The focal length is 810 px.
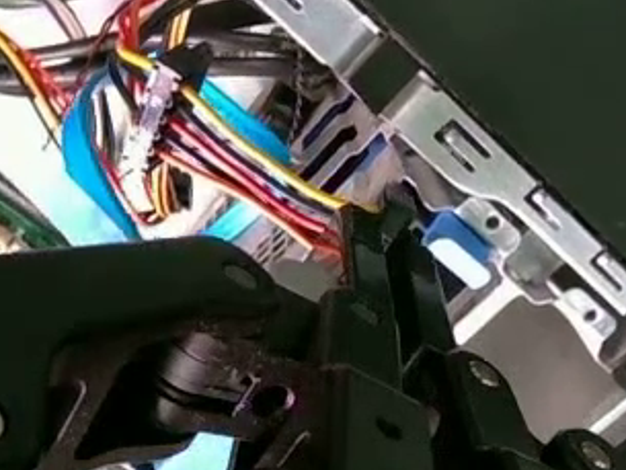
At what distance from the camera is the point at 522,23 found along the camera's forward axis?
0.152 metres

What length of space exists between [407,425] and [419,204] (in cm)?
10.1

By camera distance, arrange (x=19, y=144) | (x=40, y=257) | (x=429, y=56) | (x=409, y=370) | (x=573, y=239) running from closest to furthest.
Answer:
(x=40, y=257) < (x=409, y=370) < (x=429, y=56) < (x=573, y=239) < (x=19, y=144)

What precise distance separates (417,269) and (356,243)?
0.013 m

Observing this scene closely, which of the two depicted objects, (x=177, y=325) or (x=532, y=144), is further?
(x=532, y=144)

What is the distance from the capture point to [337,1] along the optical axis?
0.500 ft

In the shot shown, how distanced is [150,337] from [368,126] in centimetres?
15.1

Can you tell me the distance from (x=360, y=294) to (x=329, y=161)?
0.121 meters

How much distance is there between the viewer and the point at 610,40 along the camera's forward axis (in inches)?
6.05

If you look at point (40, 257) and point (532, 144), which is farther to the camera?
point (532, 144)

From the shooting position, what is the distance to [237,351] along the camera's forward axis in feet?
0.351

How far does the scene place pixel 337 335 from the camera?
0.364 feet

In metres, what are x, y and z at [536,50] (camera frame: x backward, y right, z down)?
(-0.154, 0.041, -0.034)

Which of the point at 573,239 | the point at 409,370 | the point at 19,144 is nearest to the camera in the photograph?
the point at 409,370

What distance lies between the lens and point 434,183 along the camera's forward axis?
0.624ft

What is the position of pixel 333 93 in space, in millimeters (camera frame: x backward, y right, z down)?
(-290, 7, -49)

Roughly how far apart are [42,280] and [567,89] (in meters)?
0.108

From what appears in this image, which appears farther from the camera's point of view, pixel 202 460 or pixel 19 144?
pixel 19 144

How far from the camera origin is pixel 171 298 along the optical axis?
0.329 feet

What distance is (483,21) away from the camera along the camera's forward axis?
0.497 ft

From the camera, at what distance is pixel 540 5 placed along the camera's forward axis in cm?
15.1

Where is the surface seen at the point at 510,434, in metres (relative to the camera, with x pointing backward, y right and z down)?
(-0.112, 0.028, 0.028)

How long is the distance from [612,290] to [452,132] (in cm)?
5.3
